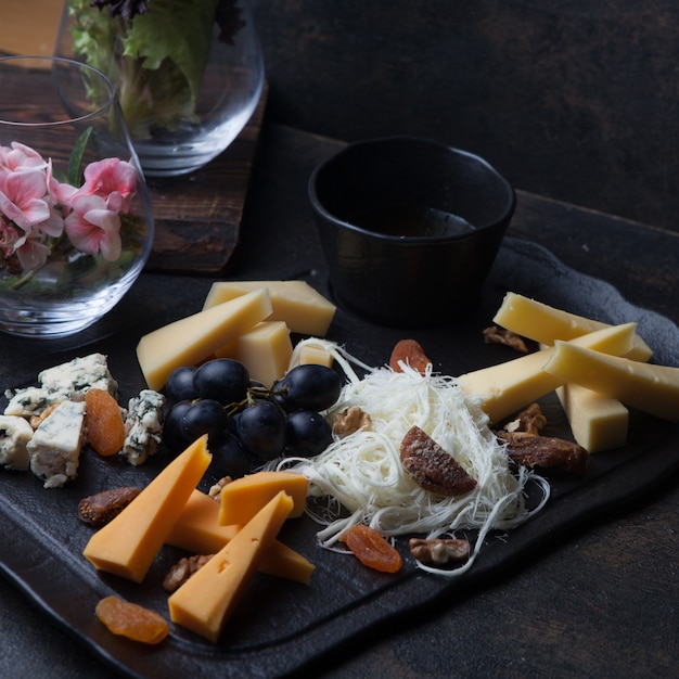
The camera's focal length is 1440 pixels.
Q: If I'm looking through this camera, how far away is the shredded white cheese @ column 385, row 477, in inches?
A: 21.7 inches.
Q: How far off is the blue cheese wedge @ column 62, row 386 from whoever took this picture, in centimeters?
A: 58.2 centimeters.
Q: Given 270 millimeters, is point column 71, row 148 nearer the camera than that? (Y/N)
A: N.
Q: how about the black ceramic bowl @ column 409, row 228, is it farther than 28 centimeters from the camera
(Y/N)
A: Y.
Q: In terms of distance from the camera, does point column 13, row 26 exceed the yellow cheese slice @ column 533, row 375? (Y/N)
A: Y.
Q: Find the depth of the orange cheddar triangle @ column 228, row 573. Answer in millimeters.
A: 497 millimeters.
